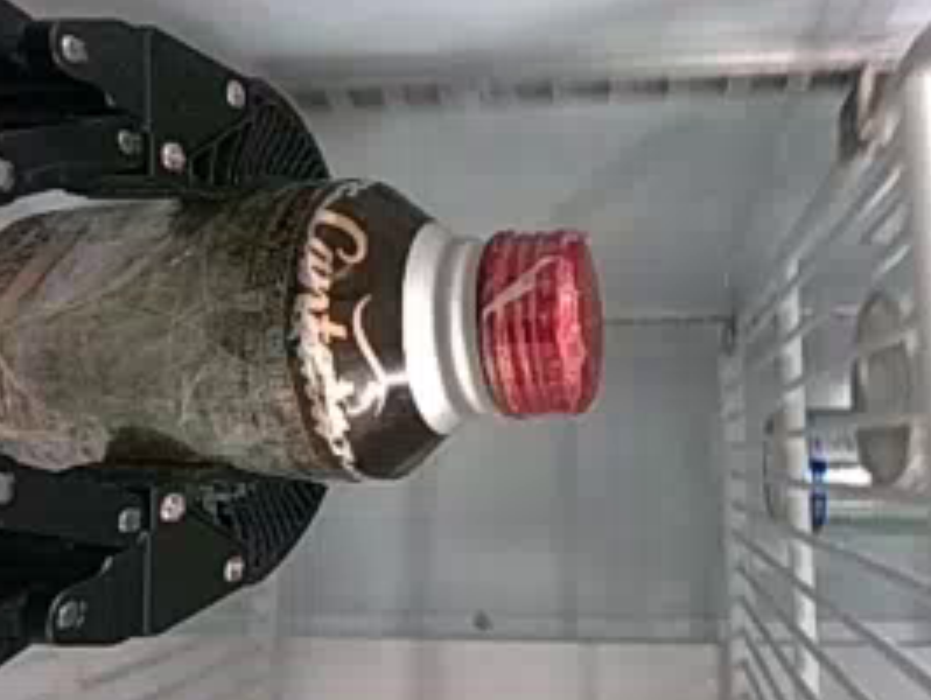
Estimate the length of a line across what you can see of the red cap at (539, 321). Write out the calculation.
True span ≈ 3.2 cm
Edge pixels: (539, 232), (539, 414)
Apparent span = 414 - 232 = 182 px
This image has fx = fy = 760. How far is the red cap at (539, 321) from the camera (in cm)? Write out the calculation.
Depth = focal length × true span / apparent span = 760 × 3.2 / 182 = 13.4 cm
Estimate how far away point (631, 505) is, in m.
0.464
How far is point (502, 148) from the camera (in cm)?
22.0
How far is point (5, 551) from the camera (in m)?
0.110
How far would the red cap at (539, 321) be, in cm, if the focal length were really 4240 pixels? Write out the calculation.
Depth = focal length × true span / apparent span = 4240 × 3.2 / 182 = 74.5 cm
